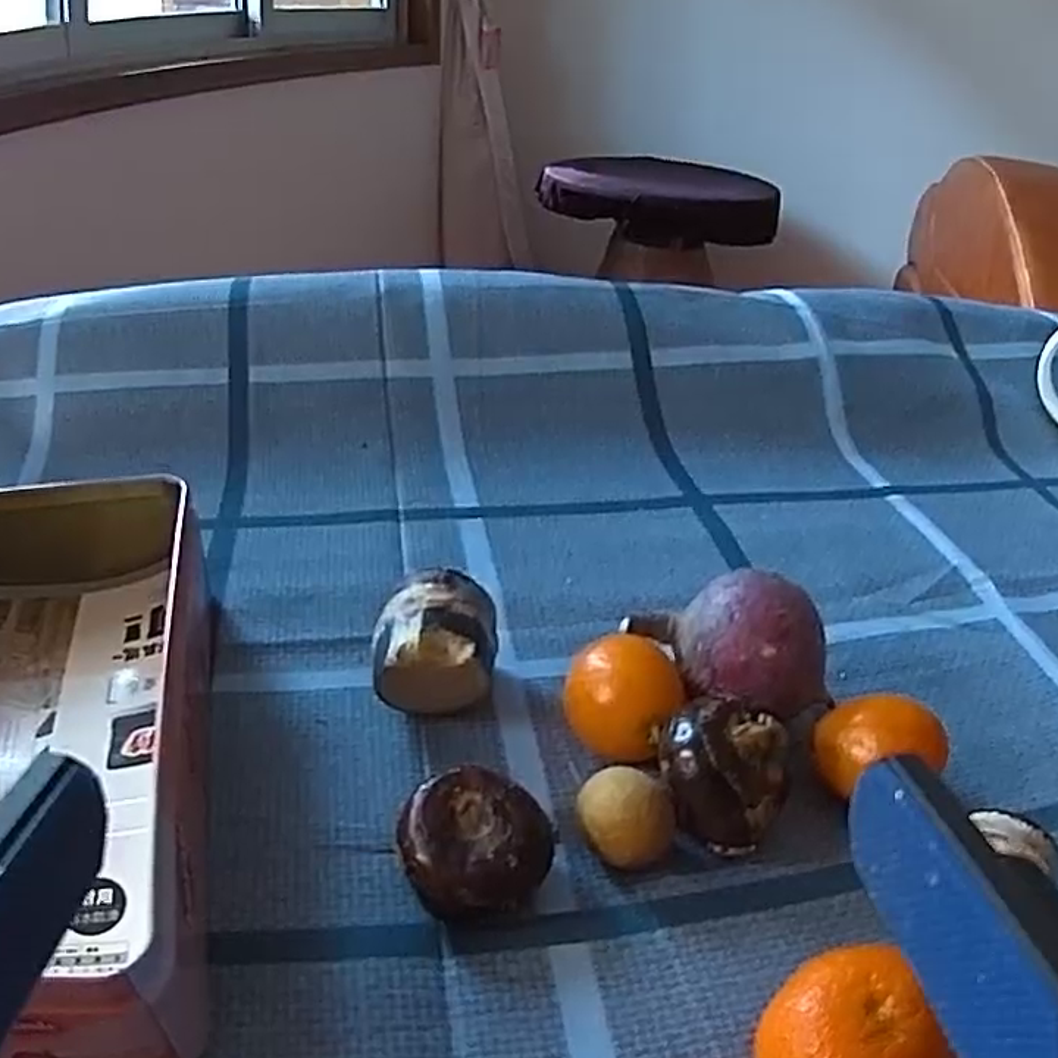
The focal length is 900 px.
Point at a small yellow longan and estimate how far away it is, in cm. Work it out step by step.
Location: (623, 813)
Opposite edges: (581, 830), (674, 806)
Apparent span = √((674 - 581)² + (830 - 806)²) = 96 px
Real span ≈ 2.5 cm
Depth = focal length × real span / apparent span = 900 × 2.5 / 96 = 23.4 cm
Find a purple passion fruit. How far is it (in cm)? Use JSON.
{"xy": [753, 644], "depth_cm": 25.0}
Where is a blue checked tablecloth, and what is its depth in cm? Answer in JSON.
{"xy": [650, 441], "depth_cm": 44.9}
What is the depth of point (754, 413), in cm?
45.9
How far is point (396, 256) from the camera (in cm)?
231.7
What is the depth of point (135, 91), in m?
1.348
